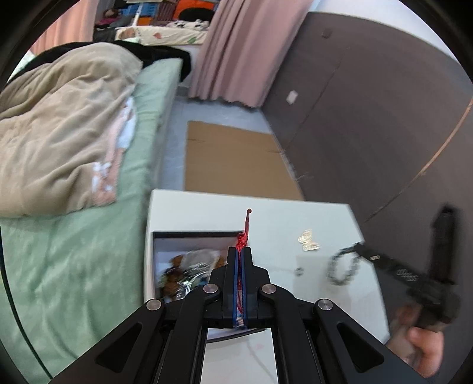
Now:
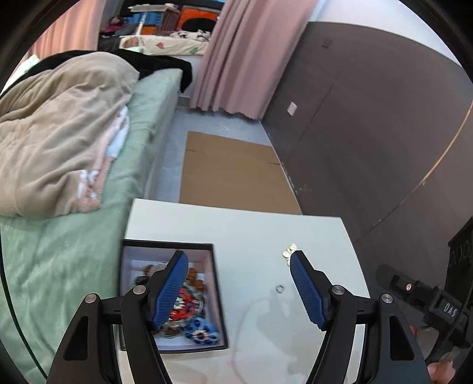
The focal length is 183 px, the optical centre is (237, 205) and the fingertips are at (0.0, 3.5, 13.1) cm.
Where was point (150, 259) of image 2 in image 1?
[177, 250]
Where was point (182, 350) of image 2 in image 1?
[208, 340]
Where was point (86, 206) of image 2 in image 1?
[102, 199]
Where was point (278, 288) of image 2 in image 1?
[297, 271]
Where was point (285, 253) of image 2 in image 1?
[300, 239]
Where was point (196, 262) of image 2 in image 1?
[223, 249]
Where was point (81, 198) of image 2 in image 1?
[95, 192]
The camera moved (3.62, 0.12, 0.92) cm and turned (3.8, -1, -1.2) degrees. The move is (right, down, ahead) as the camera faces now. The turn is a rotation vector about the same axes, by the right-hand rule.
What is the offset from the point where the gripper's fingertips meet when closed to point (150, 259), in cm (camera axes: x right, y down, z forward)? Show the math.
Same point in image 1: (177, 250)
Lens distortion: too large to triangulate
Depth by eye ≈ 19.8 cm
Right of the camera ≈ -10.6 cm
Down from the camera ≈ 6.7 cm
Offset = (right, down, depth) − fingertips = (-10.6, 6.7, 19.8) − (0.0, 3.5, 13.1) = (-10.6, 3.2, 6.7) cm
Between the fingers? no
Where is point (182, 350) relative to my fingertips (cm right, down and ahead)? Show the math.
Same point in image 1: (208, 340)
Lens distortion: too large to triangulate
Depth by eye ≈ 12.1 cm
Right of the camera ≈ -5.0 cm
Down from the camera ≈ 13.2 cm
Offset = (right, down, depth) − fingertips = (-5.0, 13.2, 12.1) − (0.0, 3.5, 13.1) = (-5.0, 9.7, -1.0) cm
Between the fingers? no
